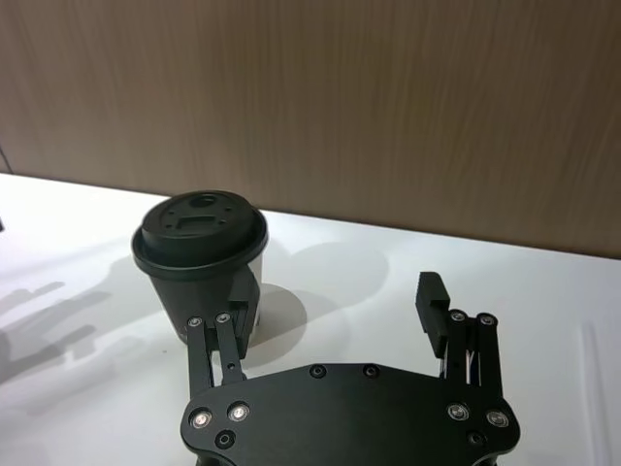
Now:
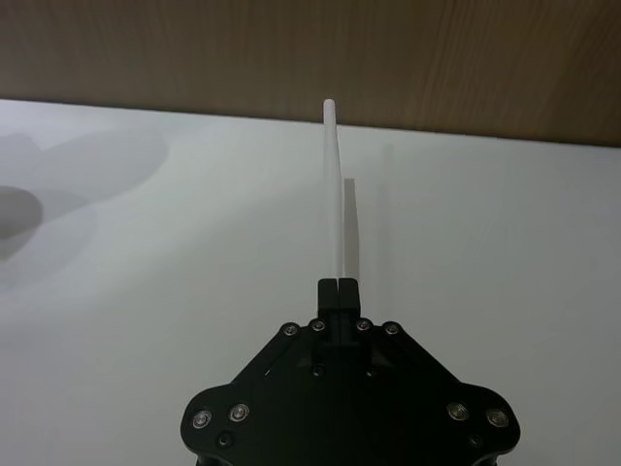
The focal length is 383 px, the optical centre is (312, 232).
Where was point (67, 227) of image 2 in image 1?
[326, 330]
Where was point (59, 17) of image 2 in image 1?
[312, 158]
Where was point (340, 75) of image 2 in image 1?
[546, 205]
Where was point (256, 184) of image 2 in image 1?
[473, 303]
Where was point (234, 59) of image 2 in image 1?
[447, 190]
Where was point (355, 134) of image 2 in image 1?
[557, 257]
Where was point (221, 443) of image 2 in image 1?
on the gripper
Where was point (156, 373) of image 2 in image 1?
out of view
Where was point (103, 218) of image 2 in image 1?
[352, 325]
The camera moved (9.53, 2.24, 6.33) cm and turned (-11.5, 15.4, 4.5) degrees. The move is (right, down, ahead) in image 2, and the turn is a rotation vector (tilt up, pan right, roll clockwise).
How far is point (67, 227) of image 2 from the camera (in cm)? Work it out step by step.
Match in image 1: (326, 330)
Lens distortion: small
With the camera's turn undone = (326, 330) rotated by (11.5, -15.4, -4.5) degrees = (227, 255)
Shift in x = 227 - 67 = 160 px
Pixels from centre = 227 - 312 = -85 px
Depth = (focal length × move right - pixels from centre × move ahead) / shift = (383 × 9.53 - (-85) × 6.33) / 160 = (3649.99 - (-538.05)) / 160 = 4188.04 / 160 = 26.2 cm
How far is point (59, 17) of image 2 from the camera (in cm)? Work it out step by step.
Match in image 1: (312, 158)
Lens distortion: small
With the camera's turn undone = (312, 158) rotated by (11.5, -15.4, -4.5) degrees = (193, 73)
Shift in x = 193 - 59 = 134 px
Pixels from centre = 193 - 312 = -119 px
Depth = (focal length × move right - pixels from centre × move ahead) / shift = (383 × 9.53 - (-119) × 6.33) / 134 = (3649.99 - (-753.27)) / 134 = 4403.26 / 134 = 32.9 cm
